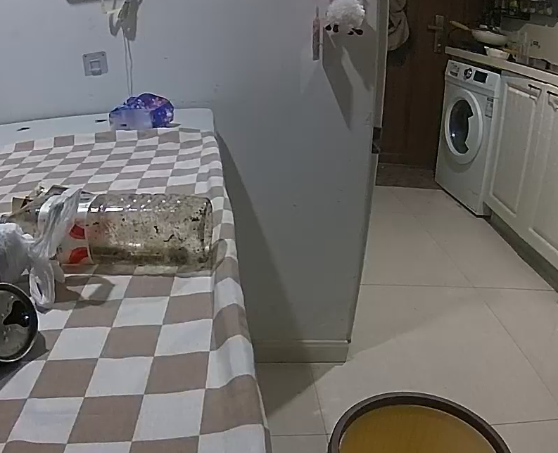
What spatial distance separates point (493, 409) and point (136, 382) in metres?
1.38

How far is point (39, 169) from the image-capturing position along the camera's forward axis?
773mm

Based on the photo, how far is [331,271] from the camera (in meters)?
1.47

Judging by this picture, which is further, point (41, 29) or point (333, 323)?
point (333, 323)

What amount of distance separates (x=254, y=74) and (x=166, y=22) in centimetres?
24.0

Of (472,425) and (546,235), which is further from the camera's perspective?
(546,235)

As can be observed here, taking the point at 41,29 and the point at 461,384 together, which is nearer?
the point at 41,29

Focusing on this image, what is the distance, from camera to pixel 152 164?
2.569 feet

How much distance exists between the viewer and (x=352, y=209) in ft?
4.60

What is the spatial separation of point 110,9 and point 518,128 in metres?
2.02

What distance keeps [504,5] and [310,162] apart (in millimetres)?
2666

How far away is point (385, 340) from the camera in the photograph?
1.69 metres

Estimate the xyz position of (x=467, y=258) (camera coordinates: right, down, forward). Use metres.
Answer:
(0.877, 0.111, 2.345)

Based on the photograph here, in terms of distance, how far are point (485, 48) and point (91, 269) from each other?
297.3 cm

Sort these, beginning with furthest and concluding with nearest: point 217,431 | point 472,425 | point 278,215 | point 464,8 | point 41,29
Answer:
point 464,8, point 278,215, point 41,29, point 472,425, point 217,431

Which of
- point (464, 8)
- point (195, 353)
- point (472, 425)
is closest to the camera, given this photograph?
point (195, 353)

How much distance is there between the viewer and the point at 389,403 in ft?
2.25

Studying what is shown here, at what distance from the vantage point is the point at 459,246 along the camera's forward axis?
8.023 feet

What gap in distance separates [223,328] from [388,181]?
117.50 inches

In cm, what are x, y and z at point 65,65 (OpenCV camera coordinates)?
(-49.2, -41.5, 116.8)

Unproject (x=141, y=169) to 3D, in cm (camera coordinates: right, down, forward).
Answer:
(-19.9, -9.0, 76.3)

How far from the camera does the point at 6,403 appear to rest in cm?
29.0

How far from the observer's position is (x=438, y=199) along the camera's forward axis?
3.06 metres
